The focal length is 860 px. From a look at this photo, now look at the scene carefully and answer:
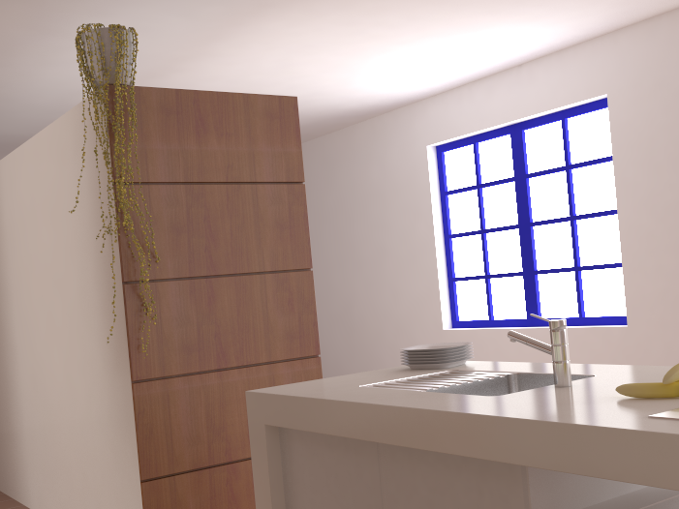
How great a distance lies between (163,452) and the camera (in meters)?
3.48

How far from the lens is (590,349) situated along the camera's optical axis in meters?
5.46

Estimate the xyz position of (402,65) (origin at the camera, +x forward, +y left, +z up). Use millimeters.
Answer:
(5584, -407, 1218)

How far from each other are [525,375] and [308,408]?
67 centimetres

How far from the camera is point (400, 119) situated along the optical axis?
6934mm

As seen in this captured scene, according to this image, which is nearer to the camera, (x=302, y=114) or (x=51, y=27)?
(x=51, y=27)

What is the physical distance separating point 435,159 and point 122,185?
371 centimetres

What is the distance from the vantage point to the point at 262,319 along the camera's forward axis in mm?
3794

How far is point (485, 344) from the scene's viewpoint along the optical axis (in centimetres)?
625

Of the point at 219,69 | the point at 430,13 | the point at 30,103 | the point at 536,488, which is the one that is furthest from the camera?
the point at 30,103

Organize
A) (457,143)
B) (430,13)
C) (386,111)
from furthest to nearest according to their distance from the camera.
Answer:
(386,111)
(457,143)
(430,13)

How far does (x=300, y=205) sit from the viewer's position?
3.95 meters

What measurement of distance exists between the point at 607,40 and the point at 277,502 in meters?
3.79

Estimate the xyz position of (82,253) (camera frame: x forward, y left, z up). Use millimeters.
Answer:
(3850, 1142, 5)

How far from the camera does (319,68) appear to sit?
548 centimetres

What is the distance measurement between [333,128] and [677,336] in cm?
365

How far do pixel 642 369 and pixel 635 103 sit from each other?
3.12 m

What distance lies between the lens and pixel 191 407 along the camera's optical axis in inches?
141

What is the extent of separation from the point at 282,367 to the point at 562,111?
2.92 m

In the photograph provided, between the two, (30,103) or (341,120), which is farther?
(341,120)

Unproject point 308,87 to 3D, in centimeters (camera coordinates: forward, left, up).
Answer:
(597, 21, 115)

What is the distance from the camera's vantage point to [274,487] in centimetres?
266

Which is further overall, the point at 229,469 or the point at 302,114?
the point at 302,114
